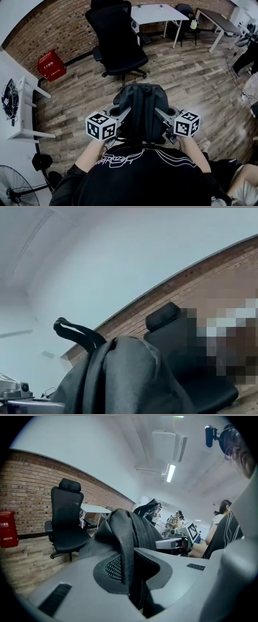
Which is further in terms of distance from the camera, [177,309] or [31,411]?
[177,309]

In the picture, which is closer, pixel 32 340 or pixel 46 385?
pixel 46 385

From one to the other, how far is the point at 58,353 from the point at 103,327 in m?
0.998

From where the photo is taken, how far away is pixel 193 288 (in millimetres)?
1494

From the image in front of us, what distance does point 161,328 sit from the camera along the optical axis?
1.180 metres

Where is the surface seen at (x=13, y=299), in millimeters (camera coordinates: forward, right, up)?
(1889, -2159, 399)

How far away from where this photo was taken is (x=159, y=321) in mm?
1187

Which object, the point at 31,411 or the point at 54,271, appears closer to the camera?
the point at 31,411

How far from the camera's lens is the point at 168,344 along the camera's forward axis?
3.630 ft

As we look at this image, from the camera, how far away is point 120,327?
68.06 inches

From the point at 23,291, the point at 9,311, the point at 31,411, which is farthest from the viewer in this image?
the point at 23,291

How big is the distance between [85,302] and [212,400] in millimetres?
1792

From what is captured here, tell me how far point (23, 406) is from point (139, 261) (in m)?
1.665

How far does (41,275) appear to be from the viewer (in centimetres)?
206.4

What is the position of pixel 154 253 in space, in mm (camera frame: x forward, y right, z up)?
(1529, 307, 704)

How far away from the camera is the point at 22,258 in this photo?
171.7 cm

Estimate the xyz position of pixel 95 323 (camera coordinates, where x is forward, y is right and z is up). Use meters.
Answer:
(1.700, -0.461, -0.169)

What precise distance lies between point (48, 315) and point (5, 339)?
837mm

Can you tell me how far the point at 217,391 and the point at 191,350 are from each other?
0.435 meters

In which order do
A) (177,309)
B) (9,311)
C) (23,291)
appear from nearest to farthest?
1. (177,309)
2. (9,311)
3. (23,291)

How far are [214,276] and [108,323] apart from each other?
1.505 metres

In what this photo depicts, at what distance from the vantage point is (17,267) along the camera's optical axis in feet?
5.760

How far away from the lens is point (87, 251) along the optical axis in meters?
1.795
